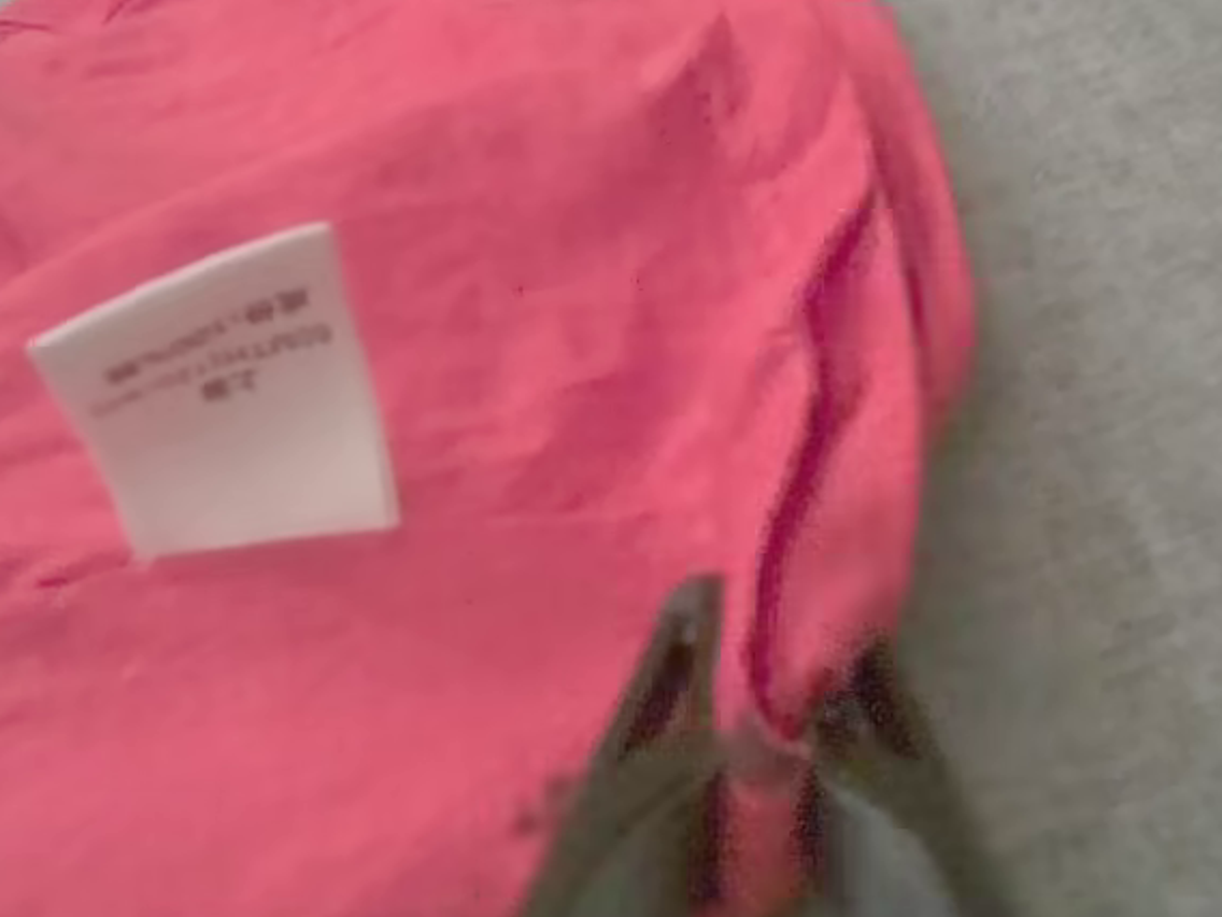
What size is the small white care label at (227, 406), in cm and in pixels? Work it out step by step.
Actual span ≈ 2.7 cm
Opposite edges: (85, 444), (368, 370)
Apparent span = √((368 − 85)² + (444 − 370)²) = 293 px
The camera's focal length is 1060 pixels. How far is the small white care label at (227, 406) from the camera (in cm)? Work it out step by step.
Distance = focal length × actual span ÷ apparent span = 1060 × 2.7 ÷ 293 = 9.8 cm
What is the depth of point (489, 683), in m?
0.101
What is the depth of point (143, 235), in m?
0.121
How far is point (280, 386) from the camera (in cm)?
10.0
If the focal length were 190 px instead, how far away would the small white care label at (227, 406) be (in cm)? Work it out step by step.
Distance = focal length × actual span ÷ apparent span = 190 × 2.7 ÷ 293 = 1.8 cm
